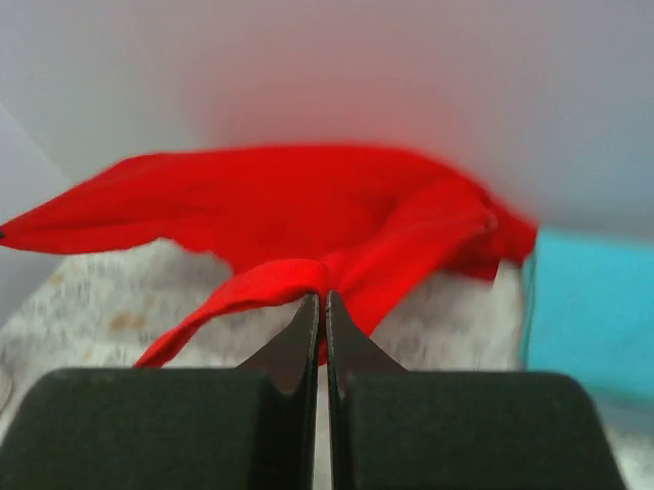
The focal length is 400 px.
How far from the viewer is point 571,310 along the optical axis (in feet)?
1.462

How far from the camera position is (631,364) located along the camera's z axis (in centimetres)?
38.9

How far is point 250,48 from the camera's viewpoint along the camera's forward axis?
0.509 meters

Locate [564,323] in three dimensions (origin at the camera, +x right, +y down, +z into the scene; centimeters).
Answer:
(26.1, 8.1, 43.8)

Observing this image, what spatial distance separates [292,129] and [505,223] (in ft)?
1.077

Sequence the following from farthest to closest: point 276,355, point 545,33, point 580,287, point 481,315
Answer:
point 481,315
point 580,287
point 545,33
point 276,355

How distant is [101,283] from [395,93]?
621mm

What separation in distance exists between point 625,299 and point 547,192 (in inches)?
6.25

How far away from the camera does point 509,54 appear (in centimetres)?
41.5

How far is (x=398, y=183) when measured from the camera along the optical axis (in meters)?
0.514

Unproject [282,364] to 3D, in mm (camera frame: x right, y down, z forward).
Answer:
(-9, 24, 82)

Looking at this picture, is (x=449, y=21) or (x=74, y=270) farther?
(x=74, y=270)

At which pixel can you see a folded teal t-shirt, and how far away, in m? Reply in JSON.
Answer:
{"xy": [588, 305], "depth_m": 0.445}

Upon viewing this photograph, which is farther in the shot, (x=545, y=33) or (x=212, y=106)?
(x=212, y=106)

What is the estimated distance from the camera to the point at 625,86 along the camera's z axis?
0.401m

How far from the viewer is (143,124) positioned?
2.225 feet

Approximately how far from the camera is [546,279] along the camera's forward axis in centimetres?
47.9

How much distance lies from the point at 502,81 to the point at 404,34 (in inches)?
4.69
